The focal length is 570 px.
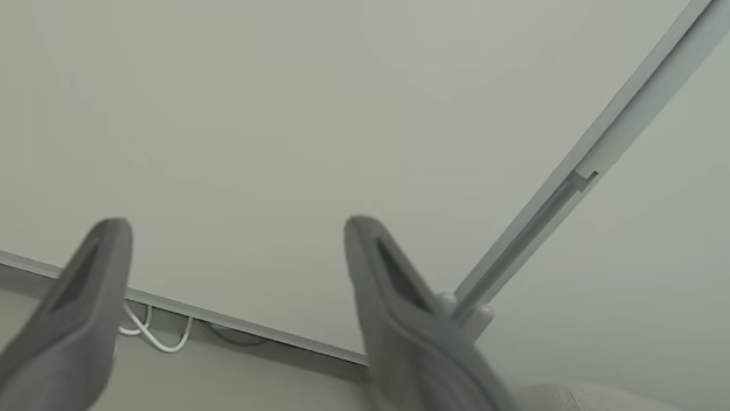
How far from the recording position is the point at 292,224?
0.780m

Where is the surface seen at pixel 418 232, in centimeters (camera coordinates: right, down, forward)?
(7.4, 3.9, 84.7)

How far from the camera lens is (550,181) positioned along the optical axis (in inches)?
33.94

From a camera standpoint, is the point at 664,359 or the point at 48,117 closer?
the point at 48,117

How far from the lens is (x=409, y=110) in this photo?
2.419 feet

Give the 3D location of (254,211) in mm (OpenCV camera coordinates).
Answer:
(-148, 9, 752)

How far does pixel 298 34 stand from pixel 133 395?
0.508 metres

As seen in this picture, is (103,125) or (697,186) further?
(697,186)

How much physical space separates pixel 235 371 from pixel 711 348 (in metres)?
0.878

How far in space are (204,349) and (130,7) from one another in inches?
20.69

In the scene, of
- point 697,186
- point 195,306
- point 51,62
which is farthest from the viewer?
point 697,186

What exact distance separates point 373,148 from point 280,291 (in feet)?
0.836

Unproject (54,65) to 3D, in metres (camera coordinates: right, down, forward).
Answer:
(-0.340, -0.155, 0.577)

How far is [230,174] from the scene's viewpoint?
71.1cm

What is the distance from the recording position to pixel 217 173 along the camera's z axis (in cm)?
70.6

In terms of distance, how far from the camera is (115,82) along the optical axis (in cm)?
60.7

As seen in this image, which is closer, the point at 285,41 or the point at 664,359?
the point at 285,41

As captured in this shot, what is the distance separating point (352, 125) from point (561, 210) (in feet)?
1.174

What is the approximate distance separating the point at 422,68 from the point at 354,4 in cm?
11.9

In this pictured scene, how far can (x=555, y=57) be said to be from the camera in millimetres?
758

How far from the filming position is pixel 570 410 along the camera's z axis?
0.637m

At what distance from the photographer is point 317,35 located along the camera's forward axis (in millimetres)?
651

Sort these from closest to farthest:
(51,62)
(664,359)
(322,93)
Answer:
(51,62), (322,93), (664,359)
